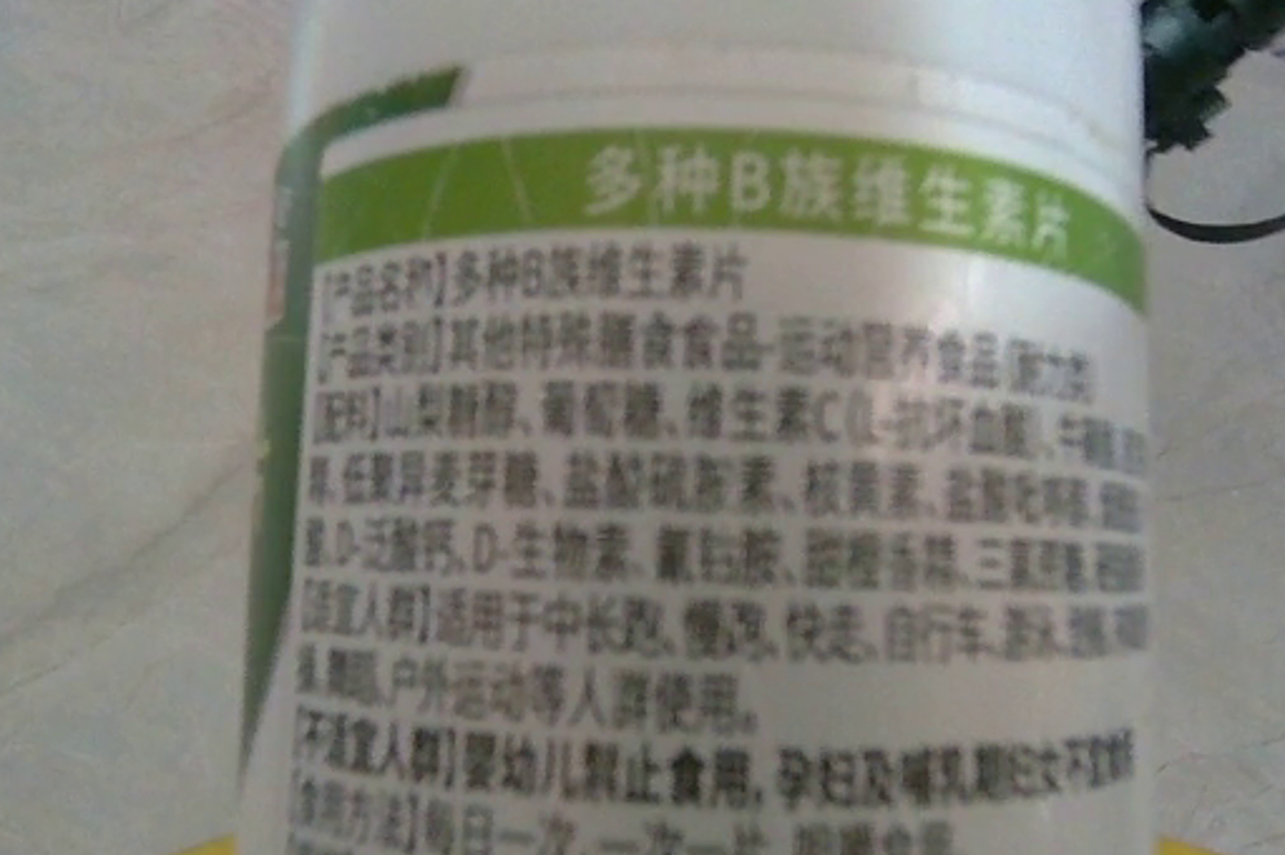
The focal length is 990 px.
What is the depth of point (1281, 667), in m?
0.28
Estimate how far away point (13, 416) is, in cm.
26.8
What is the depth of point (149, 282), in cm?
31.2
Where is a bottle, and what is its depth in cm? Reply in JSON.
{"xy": [700, 660], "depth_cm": 4.5}
